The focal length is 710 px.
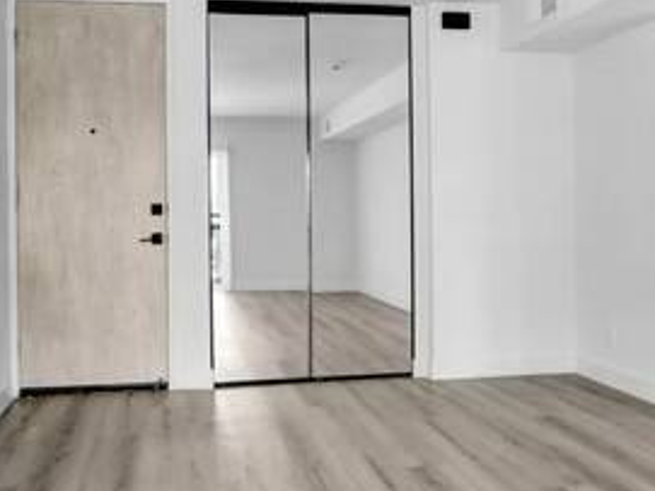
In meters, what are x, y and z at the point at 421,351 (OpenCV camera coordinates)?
(0.63, 0.72, 4.90)

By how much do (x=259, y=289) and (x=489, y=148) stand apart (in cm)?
202

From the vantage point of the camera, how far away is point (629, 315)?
4.51 m

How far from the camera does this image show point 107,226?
4514 mm

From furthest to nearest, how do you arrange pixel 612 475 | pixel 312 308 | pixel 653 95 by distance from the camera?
pixel 312 308
pixel 653 95
pixel 612 475

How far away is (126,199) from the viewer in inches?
178

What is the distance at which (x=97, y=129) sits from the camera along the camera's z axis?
4.49 meters

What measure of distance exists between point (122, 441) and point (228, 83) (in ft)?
9.08

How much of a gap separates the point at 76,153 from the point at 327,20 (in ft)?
6.26

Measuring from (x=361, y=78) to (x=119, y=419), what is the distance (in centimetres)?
291

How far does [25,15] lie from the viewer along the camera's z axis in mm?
4391

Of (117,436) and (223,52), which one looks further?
(223,52)

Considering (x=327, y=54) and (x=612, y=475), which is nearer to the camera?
(x=612, y=475)

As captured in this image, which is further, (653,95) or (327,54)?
(327,54)

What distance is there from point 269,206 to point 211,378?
145 cm

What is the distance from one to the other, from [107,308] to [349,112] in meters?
2.23

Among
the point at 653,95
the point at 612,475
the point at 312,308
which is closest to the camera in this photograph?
the point at 612,475

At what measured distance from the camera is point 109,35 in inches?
176

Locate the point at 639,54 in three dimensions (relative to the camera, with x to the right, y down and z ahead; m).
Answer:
(1.88, -1.17, 4.31)

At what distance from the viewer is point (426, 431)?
12.3ft

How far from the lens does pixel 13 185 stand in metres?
4.38

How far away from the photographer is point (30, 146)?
14.5 ft

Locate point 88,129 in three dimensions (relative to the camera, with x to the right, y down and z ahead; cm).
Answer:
(-155, -75, 448)
